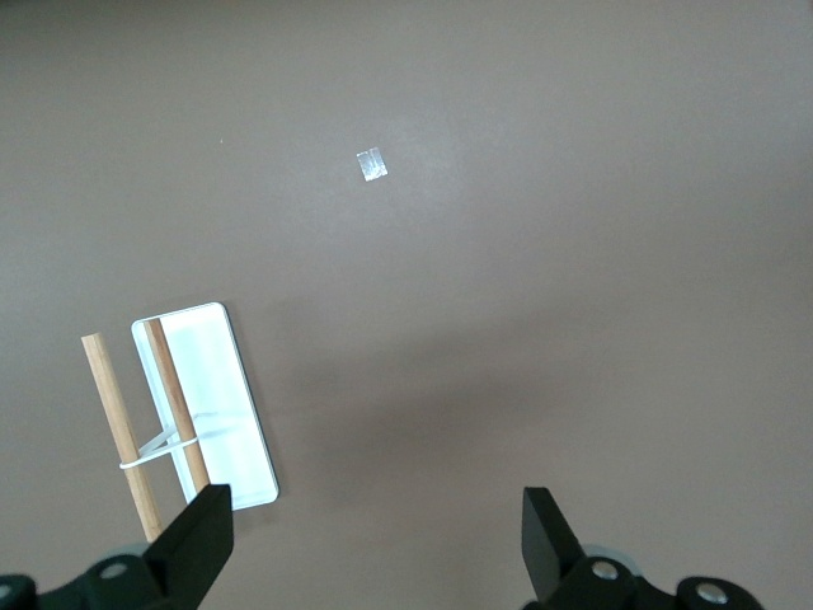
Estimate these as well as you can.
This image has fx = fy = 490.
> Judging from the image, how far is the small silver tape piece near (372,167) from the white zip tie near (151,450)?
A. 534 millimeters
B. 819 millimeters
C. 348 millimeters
C
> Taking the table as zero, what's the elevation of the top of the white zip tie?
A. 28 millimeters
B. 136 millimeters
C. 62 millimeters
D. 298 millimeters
B
